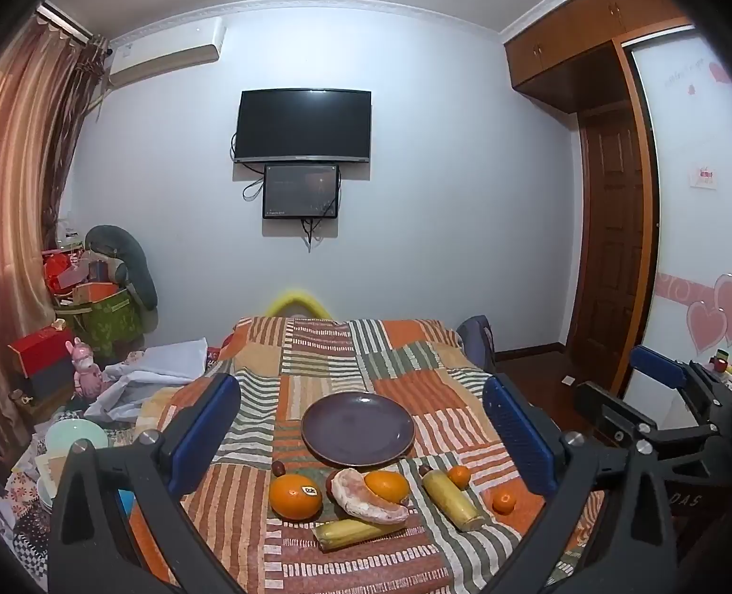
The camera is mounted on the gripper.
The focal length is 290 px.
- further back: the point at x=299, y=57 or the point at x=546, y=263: The point at x=546, y=263
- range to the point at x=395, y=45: 1.3 metres
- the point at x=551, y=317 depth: 2.0 metres
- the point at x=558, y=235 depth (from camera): 1.8 metres
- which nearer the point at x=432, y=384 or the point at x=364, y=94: The point at x=432, y=384
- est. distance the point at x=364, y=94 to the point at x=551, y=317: 2.1 metres
